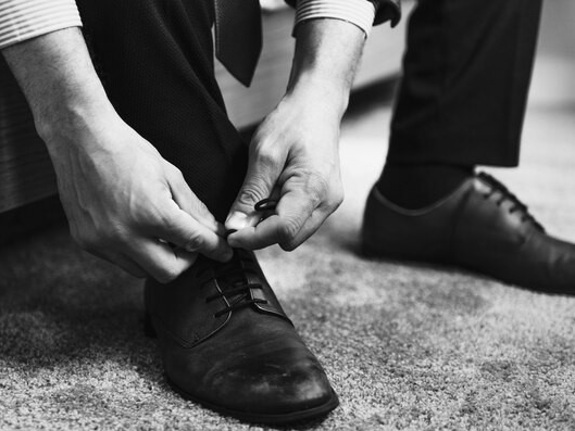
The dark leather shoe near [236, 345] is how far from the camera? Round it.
around 1.0 m
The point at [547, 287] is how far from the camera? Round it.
around 1.2 m
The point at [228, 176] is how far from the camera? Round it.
around 1.0 m
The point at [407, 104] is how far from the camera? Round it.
around 1.3 m
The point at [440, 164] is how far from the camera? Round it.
around 1.3 m
